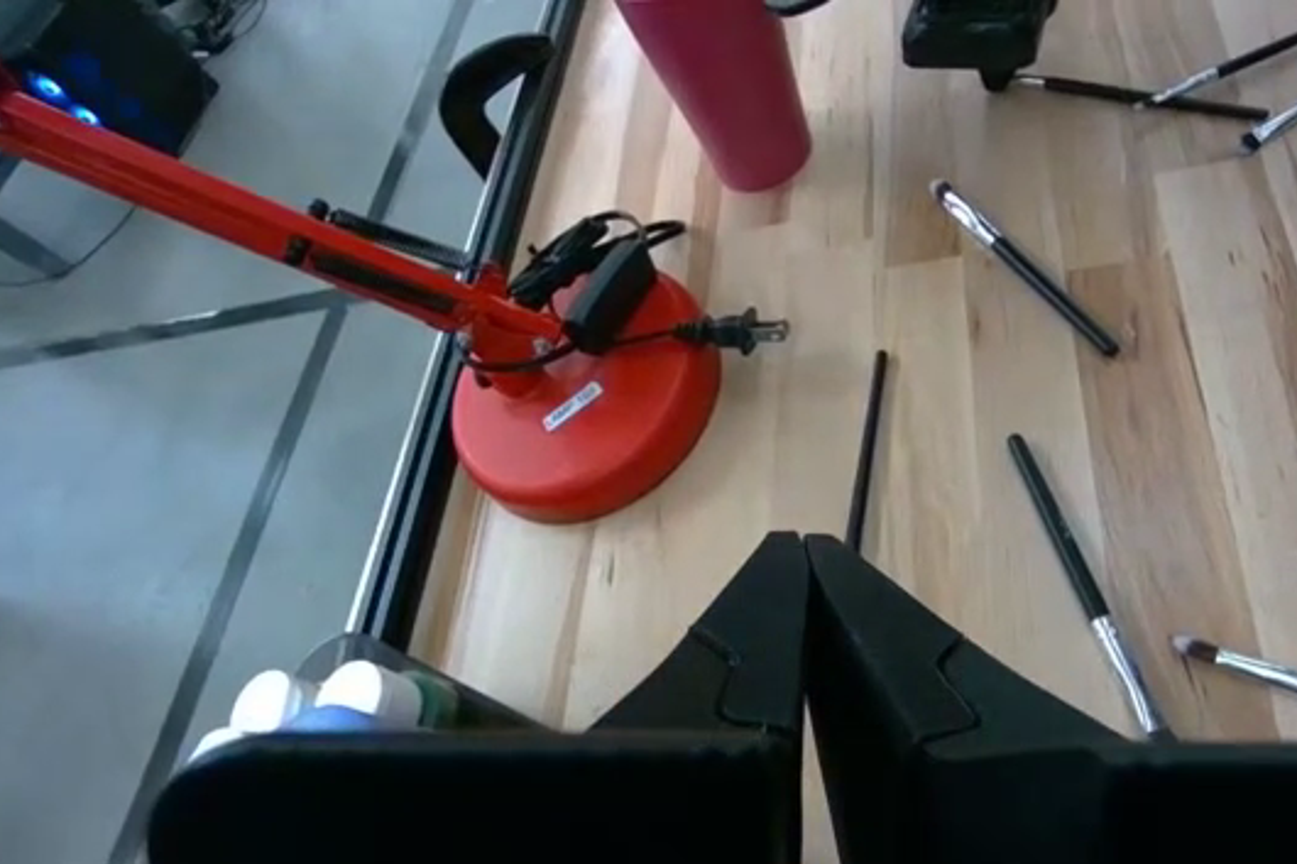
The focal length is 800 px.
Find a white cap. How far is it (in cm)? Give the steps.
Location: (370, 688)
Edges: (328, 680), (421, 702)
Span in the image = sqrt((421 - 328)^2 + (702 - 680)^2) = 96 px
Actual span ≈ 3.1 cm
Depth = focal length * actual span / span in the image = 800 * 3.1 / 96 = 25.8 cm
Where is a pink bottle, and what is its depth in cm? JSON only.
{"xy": [713, 40], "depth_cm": 37.2}
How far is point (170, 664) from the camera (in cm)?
164.4
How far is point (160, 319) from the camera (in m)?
2.338
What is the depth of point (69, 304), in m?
2.586
